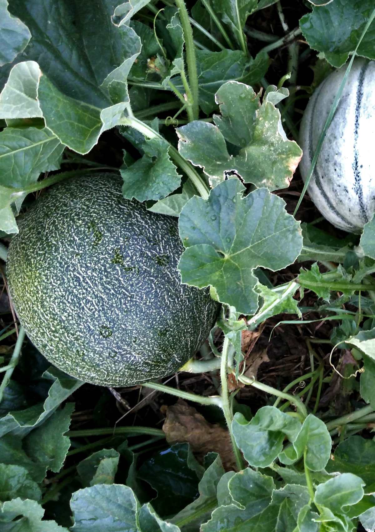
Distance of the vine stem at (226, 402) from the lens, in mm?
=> 643mm
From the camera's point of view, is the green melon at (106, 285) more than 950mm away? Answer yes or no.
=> No
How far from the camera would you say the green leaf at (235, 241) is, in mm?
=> 570mm
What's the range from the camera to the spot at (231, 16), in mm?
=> 635mm
